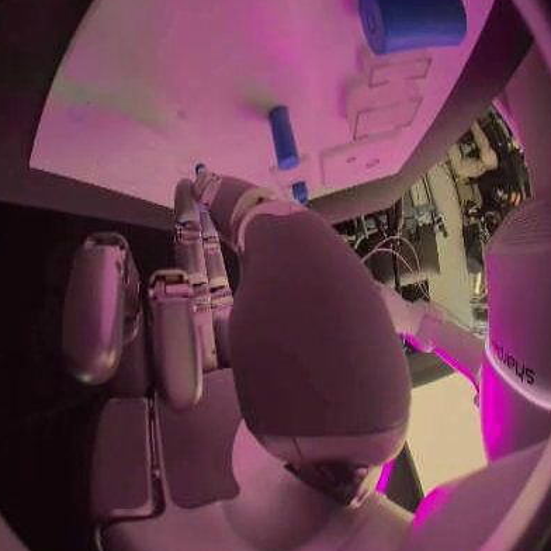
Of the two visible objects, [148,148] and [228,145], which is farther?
[228,145]

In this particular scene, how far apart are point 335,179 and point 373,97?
17.9cm

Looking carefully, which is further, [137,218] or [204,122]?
[137,218]

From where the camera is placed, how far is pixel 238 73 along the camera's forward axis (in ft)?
0.306

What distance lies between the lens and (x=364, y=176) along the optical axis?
1.000 ft

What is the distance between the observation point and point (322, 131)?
0.171 m

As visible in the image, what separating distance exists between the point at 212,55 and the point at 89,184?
0.184 meters

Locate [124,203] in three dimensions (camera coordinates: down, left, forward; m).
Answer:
(-0.078, 0.208, 0.199)

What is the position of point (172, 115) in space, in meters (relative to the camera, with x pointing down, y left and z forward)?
(-0.096, 0.075, 0.106)

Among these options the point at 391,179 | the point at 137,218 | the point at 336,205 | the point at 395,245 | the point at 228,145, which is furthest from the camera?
the point at 395,245

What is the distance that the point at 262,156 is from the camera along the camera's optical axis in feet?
0.632

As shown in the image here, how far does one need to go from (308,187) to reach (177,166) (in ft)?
0.683

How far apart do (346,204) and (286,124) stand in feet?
1.320

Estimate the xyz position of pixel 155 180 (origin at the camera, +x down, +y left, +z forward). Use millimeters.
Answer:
(-88, 139, 178)

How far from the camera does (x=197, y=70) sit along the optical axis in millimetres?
82

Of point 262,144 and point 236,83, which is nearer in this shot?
point 236,83

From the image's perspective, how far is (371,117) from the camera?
0.133m

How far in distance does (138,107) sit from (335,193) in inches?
14.39

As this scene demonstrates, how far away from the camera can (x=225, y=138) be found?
0.491ft

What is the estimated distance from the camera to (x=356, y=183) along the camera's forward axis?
1.106 feet

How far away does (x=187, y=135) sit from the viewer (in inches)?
5.17

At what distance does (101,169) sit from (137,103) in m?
0.089

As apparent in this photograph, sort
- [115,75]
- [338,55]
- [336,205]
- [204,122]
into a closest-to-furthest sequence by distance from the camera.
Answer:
[115,75], [338,55], [204,122], [336,205]
